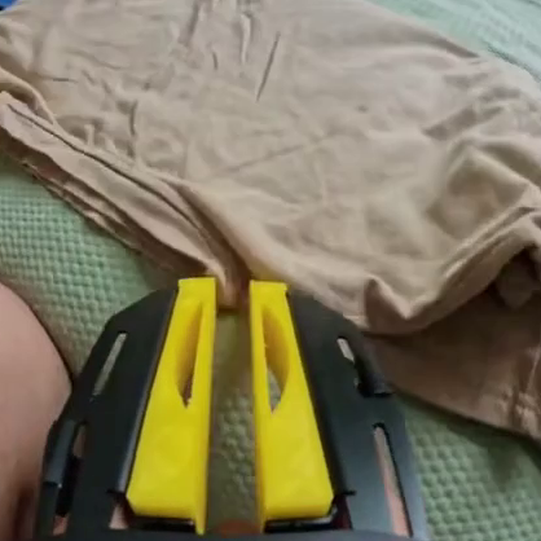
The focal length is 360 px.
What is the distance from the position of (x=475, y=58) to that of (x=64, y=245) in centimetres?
39.1

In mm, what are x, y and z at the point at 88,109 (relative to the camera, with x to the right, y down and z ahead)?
(-123, -113, 216)

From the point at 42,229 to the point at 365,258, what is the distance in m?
0.17

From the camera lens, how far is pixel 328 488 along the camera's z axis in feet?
0.20

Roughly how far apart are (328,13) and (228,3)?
0.09 metres

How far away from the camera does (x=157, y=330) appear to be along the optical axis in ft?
0.30

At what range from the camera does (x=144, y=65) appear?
0.776 feet

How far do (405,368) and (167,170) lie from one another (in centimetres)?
15.9

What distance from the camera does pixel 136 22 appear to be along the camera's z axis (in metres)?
0.26

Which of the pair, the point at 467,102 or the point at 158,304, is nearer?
the point at 158,304

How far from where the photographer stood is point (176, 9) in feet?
0.90

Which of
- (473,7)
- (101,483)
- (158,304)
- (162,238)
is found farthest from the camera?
(473,7)

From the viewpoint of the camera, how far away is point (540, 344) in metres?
0.14

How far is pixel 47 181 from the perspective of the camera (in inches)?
7.30

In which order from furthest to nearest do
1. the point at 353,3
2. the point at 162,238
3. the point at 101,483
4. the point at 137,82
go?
the point at 353,3 → the point at 137,82 → the point at 162,238 → the point at 101,483

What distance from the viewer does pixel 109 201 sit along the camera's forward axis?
0.572 feet

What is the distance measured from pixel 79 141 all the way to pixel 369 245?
181 millimetres

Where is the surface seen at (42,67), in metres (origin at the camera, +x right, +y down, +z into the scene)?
(-0.179, -0.166, 0.229)

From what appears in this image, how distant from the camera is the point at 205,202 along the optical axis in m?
0.17

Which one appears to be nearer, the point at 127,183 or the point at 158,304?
the point at 158,304

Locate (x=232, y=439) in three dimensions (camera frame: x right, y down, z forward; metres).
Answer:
(-0.015, 0.070, 0.139)

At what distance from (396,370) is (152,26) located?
1.036ft

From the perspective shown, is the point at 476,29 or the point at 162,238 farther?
the point at 476,29
